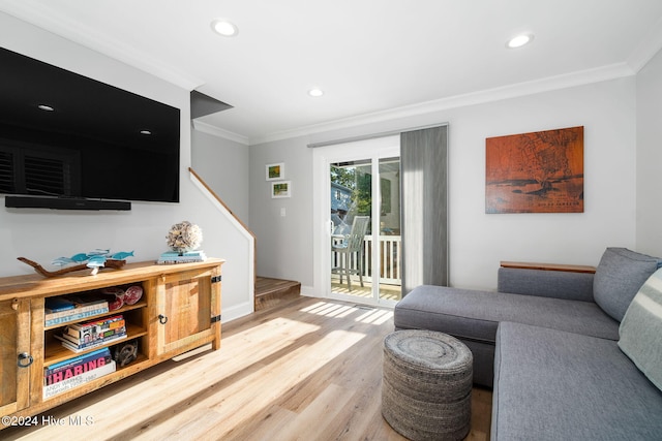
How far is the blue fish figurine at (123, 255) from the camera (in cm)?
199.7
